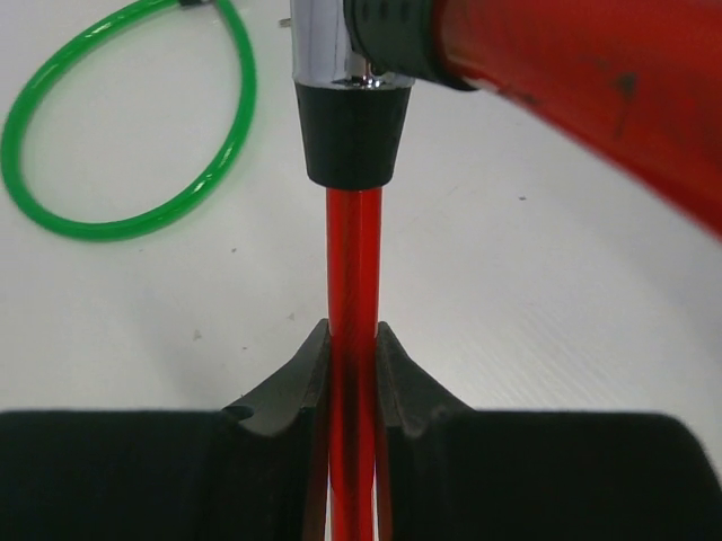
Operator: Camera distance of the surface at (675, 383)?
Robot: 10.2 in
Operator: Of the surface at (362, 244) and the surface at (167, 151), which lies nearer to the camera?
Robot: the surface at (362, 244)
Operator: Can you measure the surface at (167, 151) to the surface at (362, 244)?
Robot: 11.0 in
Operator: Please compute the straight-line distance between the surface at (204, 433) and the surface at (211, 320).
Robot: 10.3 in
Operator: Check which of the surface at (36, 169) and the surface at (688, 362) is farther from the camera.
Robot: the surface at (36, 169)
